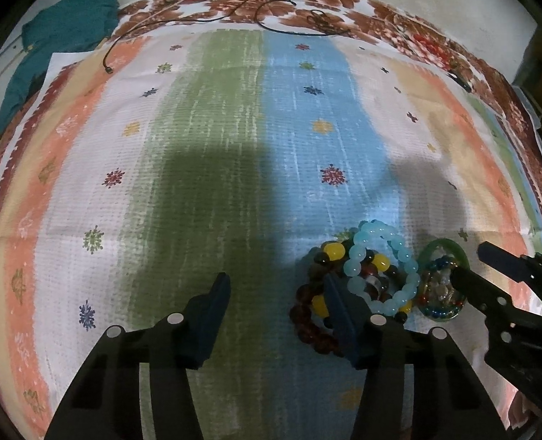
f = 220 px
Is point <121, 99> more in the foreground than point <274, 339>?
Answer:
no
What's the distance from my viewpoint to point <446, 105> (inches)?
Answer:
roughly 10 inches
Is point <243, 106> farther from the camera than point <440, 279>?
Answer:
yes
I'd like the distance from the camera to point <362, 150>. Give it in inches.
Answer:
roughly 7 inches
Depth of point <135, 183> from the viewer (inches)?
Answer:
roughly 6 inches
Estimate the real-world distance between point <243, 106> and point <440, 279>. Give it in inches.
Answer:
roughly 9 inches
